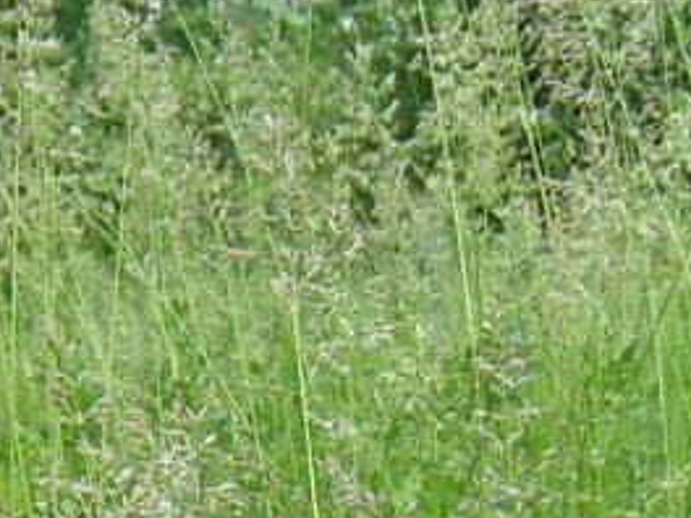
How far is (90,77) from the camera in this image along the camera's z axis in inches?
191

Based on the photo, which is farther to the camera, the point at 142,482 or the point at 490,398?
the point at 490,398

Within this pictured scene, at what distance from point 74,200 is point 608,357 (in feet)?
3.43

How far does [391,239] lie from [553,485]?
0.60 m

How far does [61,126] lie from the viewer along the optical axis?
10.7 ft

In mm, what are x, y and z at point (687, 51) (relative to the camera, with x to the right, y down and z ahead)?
(549, -340, 2885)

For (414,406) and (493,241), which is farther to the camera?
(493,241)

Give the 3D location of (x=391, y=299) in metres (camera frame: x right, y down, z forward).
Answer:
(0.08, 0.08, 3.35)

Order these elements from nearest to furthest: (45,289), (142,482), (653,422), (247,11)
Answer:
1. (142,482)
2. (45,289)
3. (653,422)
4. (247,11)

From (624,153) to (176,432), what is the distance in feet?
6.18

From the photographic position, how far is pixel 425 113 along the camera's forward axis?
290cm

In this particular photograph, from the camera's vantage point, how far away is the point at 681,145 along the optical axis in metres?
2.55

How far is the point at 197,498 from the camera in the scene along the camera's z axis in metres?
1.73

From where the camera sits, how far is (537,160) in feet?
9.77

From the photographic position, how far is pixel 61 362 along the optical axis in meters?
2.14

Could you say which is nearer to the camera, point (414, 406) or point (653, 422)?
point (414, 406)

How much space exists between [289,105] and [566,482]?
87 centimetres

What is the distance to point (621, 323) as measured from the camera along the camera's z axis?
2.85 metres

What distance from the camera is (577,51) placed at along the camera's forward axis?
293 centimetres

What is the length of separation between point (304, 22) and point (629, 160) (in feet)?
2.55

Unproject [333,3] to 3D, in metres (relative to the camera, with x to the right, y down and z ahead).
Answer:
(-0.03, -0.74, 4.98)

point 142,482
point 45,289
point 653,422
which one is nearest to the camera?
point 142,482

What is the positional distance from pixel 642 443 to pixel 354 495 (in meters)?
1.09
